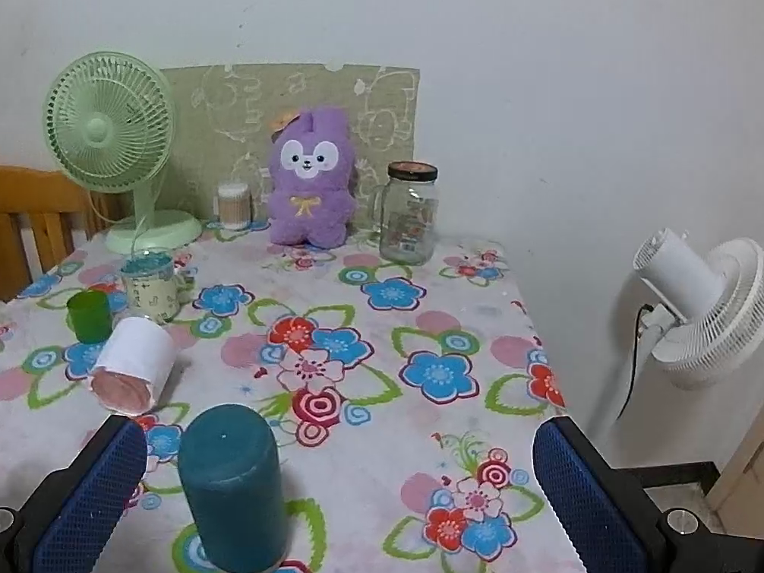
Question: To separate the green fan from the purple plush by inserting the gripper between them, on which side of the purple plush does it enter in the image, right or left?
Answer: left

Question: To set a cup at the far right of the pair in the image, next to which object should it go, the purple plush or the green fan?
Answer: the purple plush

